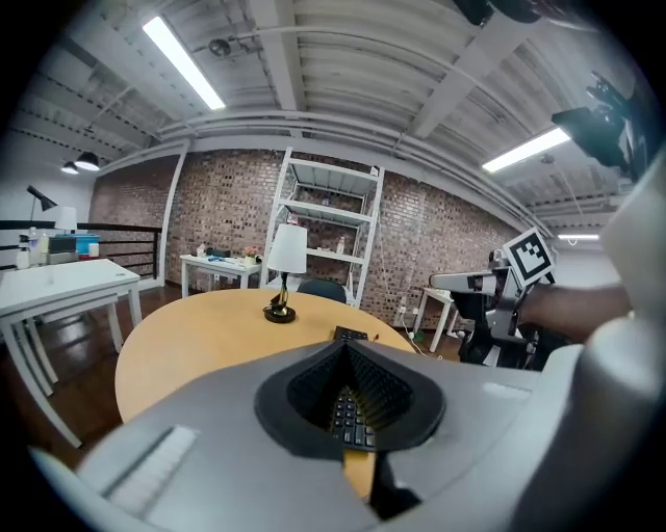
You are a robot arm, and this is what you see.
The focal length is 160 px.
camera range to point 396,244 - 2.18m
point 329,152 distance from point 208,277 - 2.56m
Euclidean distance point 272,145 to point 318,125 - 0.80m
